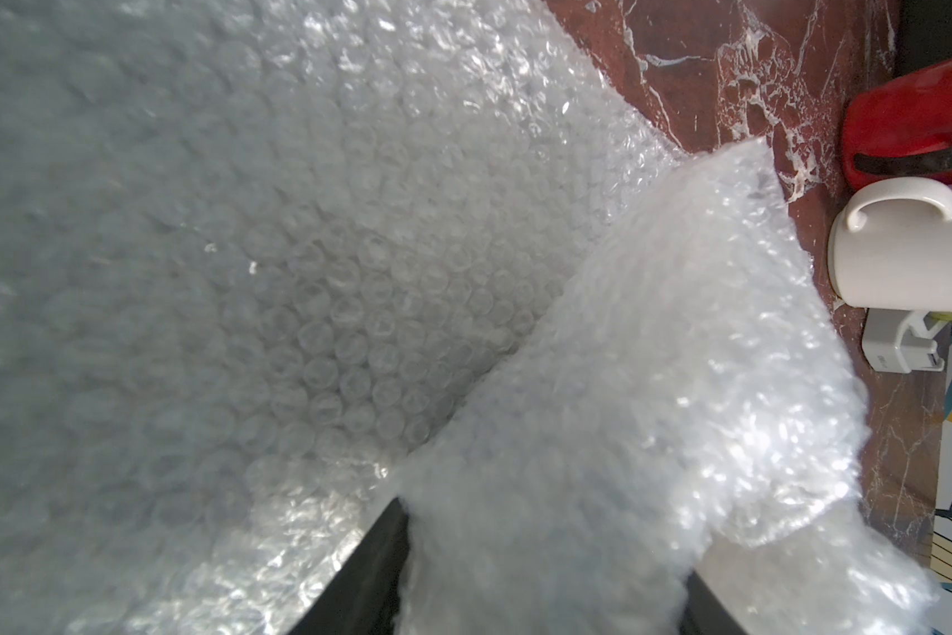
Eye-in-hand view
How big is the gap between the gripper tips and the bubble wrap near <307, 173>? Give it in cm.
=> 9.9 cm
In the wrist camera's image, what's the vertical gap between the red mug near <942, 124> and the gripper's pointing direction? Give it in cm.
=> up 7.3 cm
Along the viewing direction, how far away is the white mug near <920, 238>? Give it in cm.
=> 25.3 cm
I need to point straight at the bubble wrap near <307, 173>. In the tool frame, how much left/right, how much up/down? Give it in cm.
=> left 5.5 cm; up 7.1 cm
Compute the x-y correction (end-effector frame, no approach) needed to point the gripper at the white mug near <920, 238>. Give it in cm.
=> right 27.8 cm; up 0.8 cm
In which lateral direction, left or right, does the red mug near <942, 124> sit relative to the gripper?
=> right
